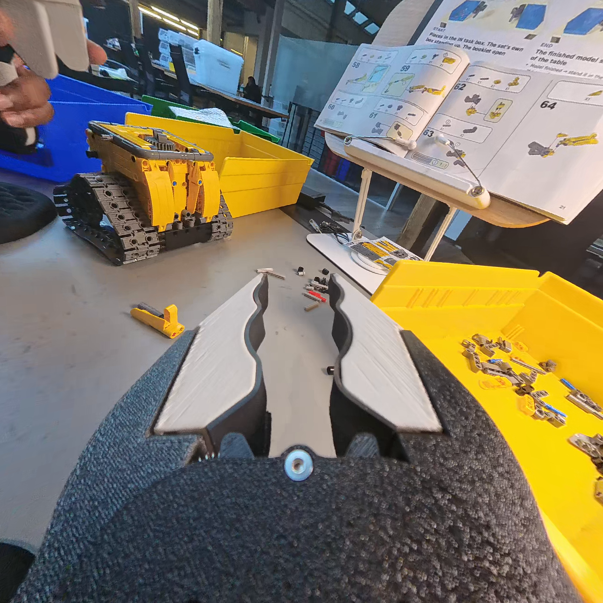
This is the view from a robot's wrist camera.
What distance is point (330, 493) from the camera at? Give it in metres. 0.047 metres.
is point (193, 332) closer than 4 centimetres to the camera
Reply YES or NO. NO.
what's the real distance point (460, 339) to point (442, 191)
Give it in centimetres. 18.9 centimetres.
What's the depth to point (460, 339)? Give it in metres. 0.335 metres.
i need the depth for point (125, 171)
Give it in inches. 9.8 inches.
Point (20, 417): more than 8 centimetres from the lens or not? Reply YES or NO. YES.
